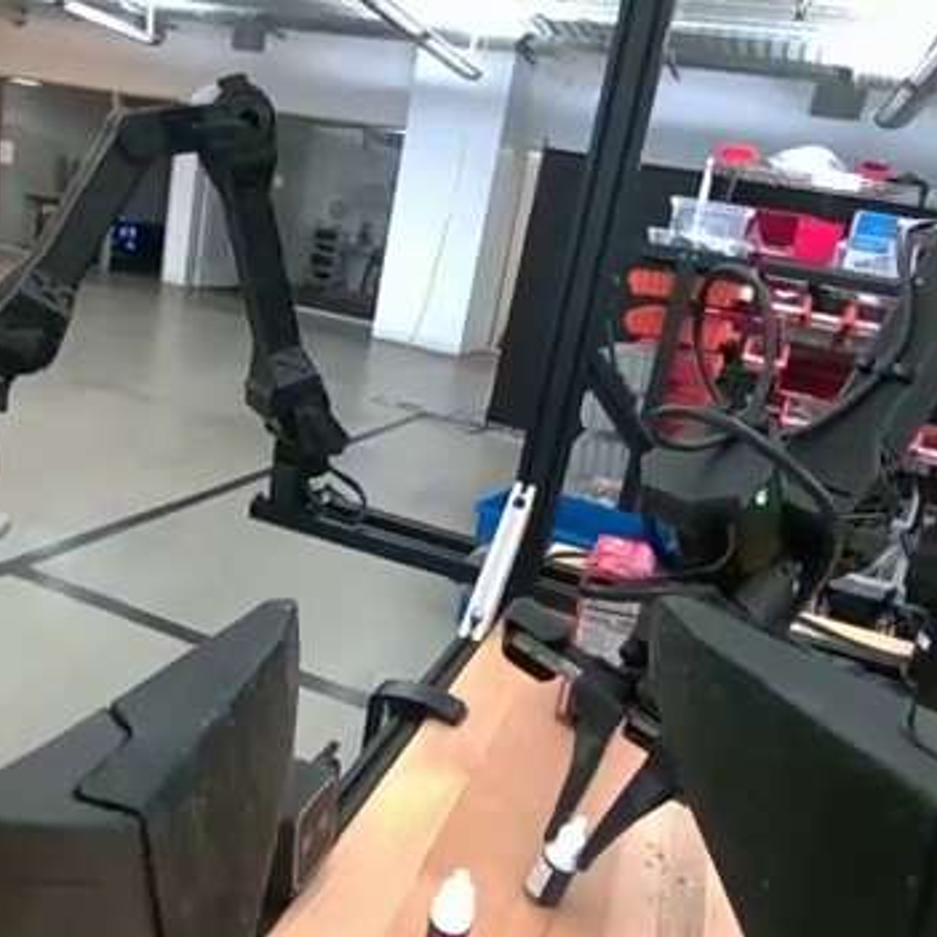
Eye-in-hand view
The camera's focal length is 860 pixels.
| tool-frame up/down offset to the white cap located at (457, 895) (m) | 0.241 down |
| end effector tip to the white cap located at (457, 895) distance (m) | 0.308 |
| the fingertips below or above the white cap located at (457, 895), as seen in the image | above |
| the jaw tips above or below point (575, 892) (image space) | above |
